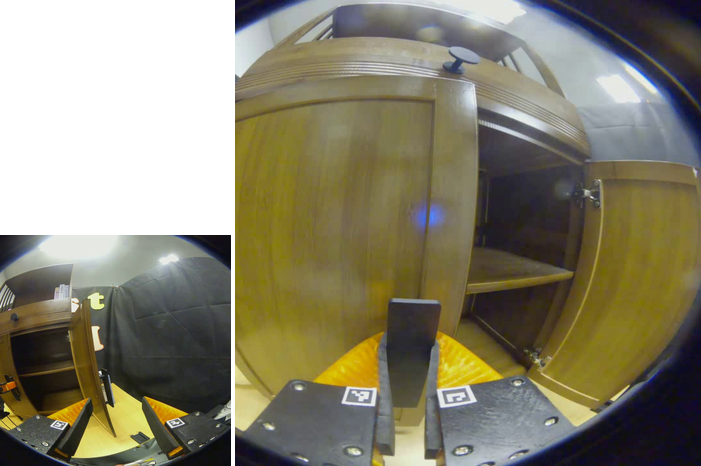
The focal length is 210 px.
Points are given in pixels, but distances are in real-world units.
Straight-line distance, pixel <449, 383> to pixel <385, 164>: 0.135 m.
The distance between the lens and the flat handle near <411, 349> is 0.102 m.
Out of pixel <449, 383> and the shoe cabinet near <323, 214>, closest to the camera is pixel <449, 383>.
Between pixel <418, 305> and pixel <461, 258>, the nearer to the camera turns out to be pixel <418, 305>.
In camera coordinates, pixel <381, 120> has a depth of 0.099 m.
Along the camera's viewing axis, pixel <412, 135> is 0.107 m out.
Pixel <385, 164> lies at roughly 0.104 m from the camera.
The depth of pixel <436, 102> is 0.109 m.
